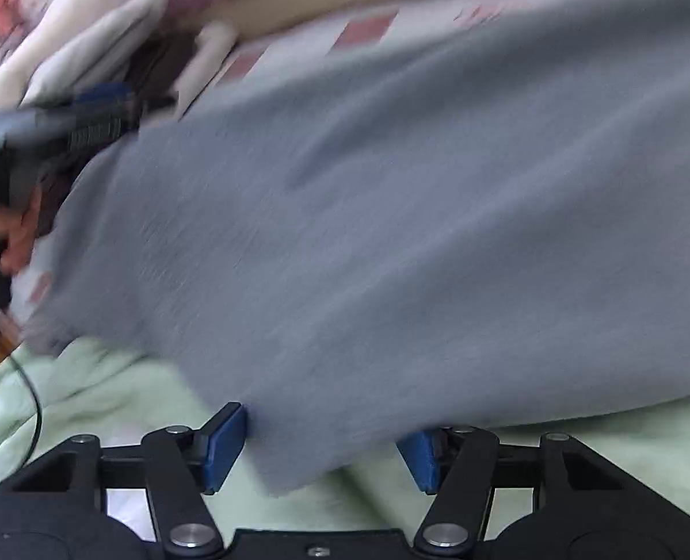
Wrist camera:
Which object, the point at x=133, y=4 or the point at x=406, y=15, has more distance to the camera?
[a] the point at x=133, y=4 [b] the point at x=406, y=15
[a] the point at x=133, y=4

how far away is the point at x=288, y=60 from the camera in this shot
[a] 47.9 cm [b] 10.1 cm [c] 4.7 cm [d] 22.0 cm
[a] 47.9 cm

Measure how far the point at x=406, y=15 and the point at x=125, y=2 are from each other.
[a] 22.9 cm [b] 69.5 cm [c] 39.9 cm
[c] 39.9 cm

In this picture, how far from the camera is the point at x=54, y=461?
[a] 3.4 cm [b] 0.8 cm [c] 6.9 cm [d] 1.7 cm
[c] 6.9 cm

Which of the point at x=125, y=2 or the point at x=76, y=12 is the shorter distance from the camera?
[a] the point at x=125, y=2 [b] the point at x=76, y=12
[b] the point at x=76, y=12

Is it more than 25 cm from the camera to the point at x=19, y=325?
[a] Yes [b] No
[a] Yes

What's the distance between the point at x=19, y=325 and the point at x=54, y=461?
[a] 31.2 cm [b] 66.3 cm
[b] 66.3 cm

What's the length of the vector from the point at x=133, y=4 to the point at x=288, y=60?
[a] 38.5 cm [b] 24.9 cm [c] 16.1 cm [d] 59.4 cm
[b] 24.9 cm

